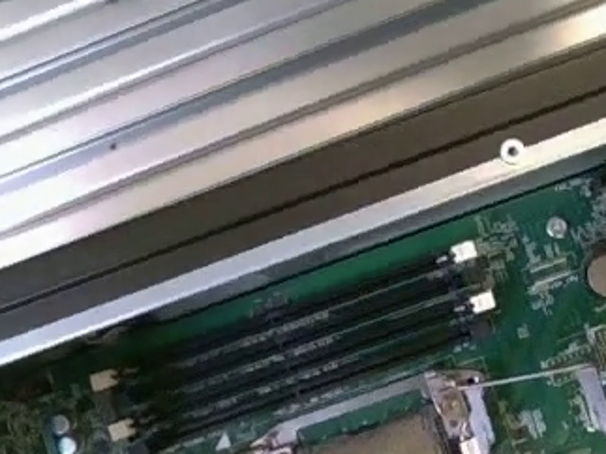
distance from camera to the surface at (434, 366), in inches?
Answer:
11.4 inches
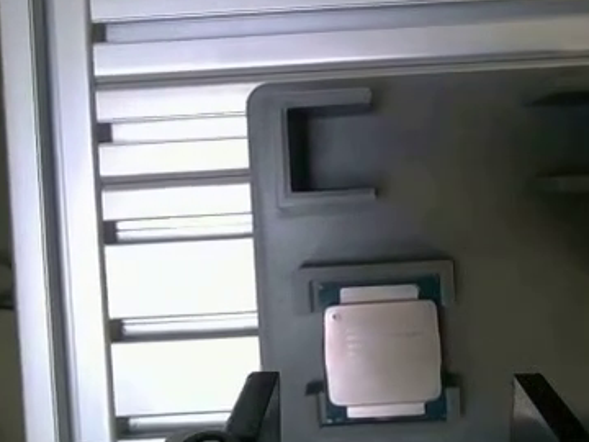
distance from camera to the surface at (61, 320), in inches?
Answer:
10.6 inches
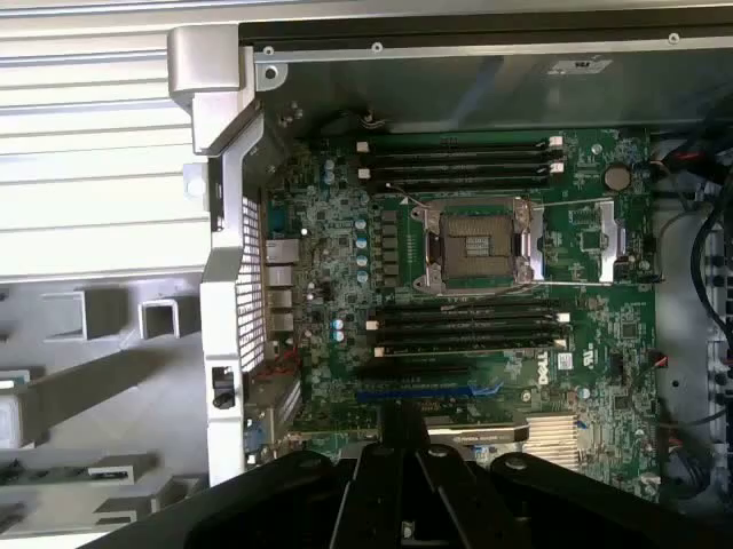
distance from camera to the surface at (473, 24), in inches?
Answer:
8.1 inches
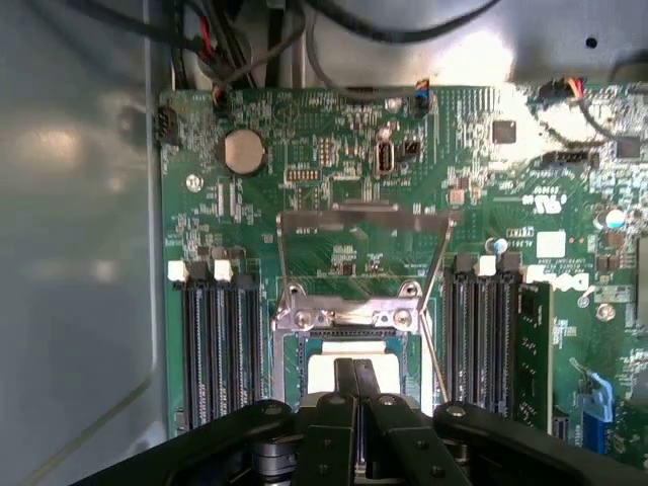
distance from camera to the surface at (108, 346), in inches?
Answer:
5.9 inches
